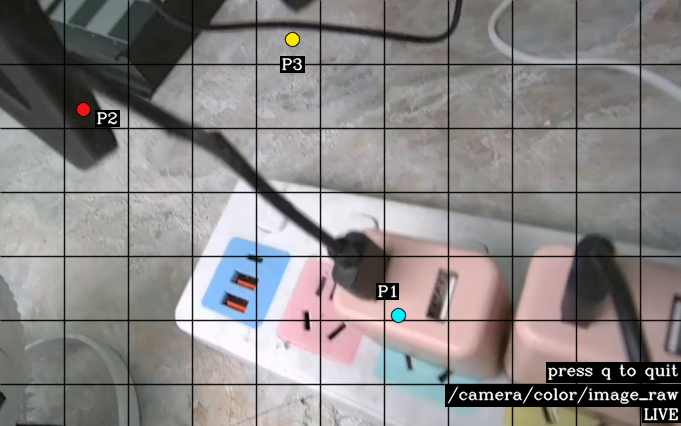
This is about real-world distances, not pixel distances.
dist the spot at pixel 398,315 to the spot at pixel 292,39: 10 inches
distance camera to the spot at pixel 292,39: 13 inches
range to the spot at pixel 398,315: 5 inches
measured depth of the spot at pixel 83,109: 4 inches
